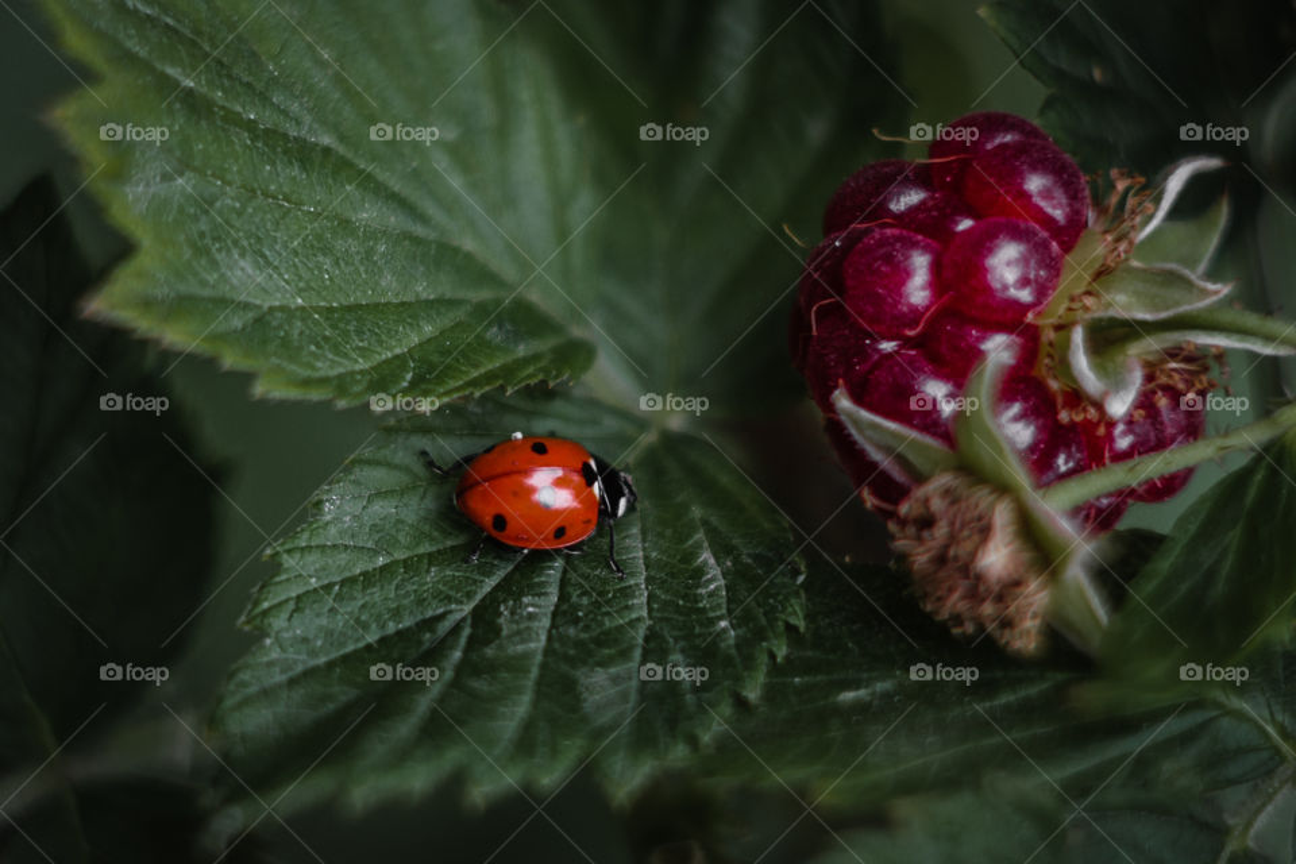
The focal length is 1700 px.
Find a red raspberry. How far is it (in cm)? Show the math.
Pixel: (967, 307)
Edges: (857, 173), (1125, 509)
Size in the image = √((1125 − 857)² + (509 − 173)²) = 430 px
Actual size ≈ 1.8 cm
Distance = focal length × actual size / size in the image = 1700 × 1.8 / 430 = 7.1 cm
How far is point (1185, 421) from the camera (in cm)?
7.1
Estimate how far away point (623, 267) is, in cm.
8.8
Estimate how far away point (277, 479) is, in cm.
9.2
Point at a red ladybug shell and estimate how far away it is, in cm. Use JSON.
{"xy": [532, 493], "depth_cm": 7.3}
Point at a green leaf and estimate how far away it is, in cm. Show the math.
Pixel: (960, 714)
Edges: (728, 720), (1284, 752)
Size in the image = √((1284 − 728)² + (752 − 720)²) = 557 px
Actual size ≈ 2.4 cm
Distance = focal length × actual size / size in the image = 1700 × 2.4 / 557 = 7.3 cm
